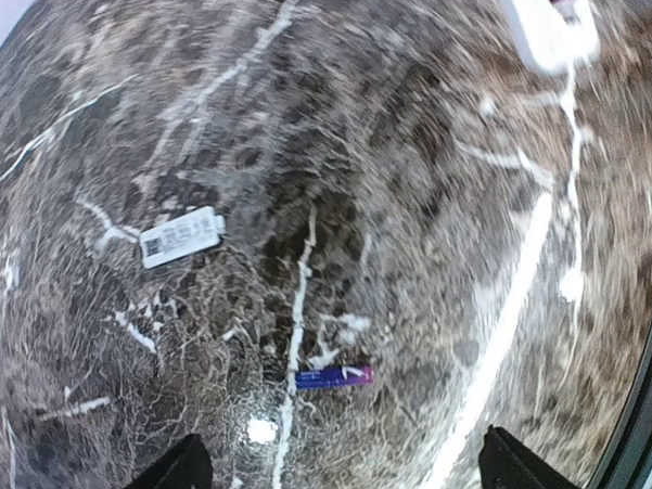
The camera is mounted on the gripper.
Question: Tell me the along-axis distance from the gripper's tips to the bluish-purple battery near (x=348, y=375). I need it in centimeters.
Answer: 9.4 cm

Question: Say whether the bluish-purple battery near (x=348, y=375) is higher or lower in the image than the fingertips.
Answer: Higher

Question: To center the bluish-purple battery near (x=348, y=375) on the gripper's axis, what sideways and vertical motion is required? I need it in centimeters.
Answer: Right by 0.3 cm and down by 5.5 cm

